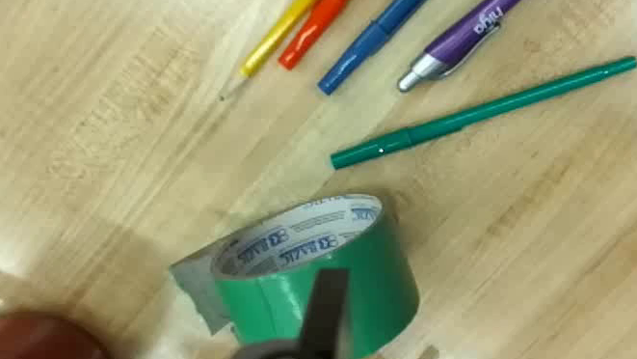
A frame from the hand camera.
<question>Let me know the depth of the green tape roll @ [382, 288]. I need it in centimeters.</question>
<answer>28.6</answer>
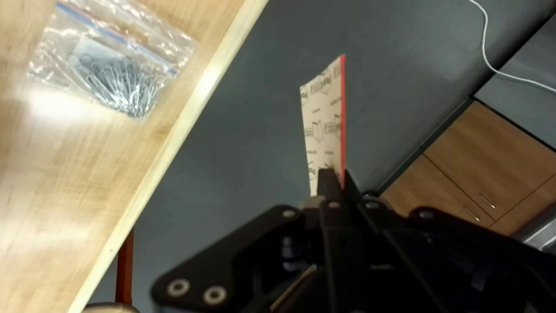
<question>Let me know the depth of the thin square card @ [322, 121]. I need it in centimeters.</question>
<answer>16.7</answer>
